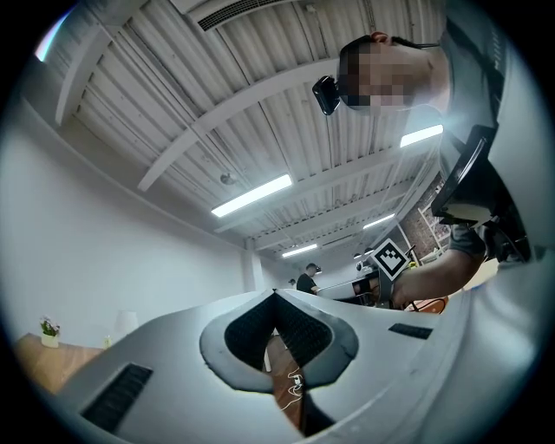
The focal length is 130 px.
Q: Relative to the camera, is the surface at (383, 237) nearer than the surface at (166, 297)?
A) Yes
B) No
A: B)
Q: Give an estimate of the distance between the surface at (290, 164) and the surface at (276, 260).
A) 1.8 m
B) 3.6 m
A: B)
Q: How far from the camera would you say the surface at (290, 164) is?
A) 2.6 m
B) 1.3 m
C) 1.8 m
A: C)
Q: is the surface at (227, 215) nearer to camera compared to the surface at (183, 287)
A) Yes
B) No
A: B)
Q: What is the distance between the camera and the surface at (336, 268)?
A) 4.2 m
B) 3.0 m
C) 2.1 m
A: A)
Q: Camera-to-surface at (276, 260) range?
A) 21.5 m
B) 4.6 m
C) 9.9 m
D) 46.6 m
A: B)
